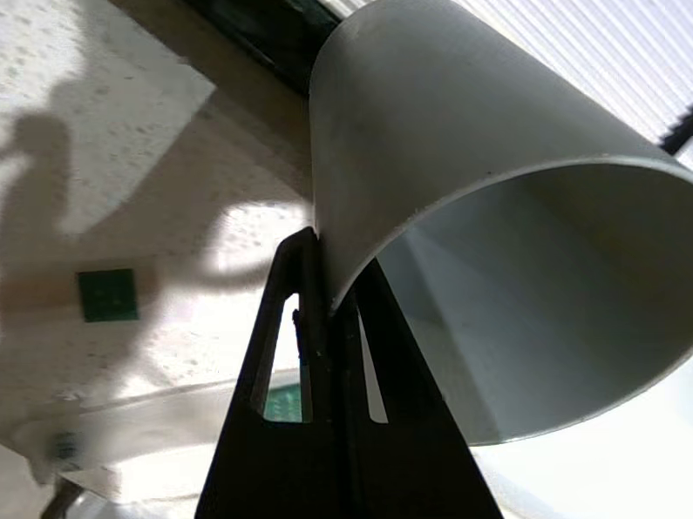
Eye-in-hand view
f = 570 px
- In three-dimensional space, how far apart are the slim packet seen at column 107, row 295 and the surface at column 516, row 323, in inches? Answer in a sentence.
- I get 8.1 in.
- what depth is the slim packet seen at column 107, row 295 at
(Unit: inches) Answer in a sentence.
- It's roughly 10.9 in from the lens.
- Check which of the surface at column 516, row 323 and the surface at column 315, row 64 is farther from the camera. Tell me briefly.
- the surface at column 315, row 64
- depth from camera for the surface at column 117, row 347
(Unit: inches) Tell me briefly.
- Around 11.4 in.
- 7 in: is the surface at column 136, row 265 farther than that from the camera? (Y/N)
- Y
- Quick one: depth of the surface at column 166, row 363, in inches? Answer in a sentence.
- The depth is 11.7 in.
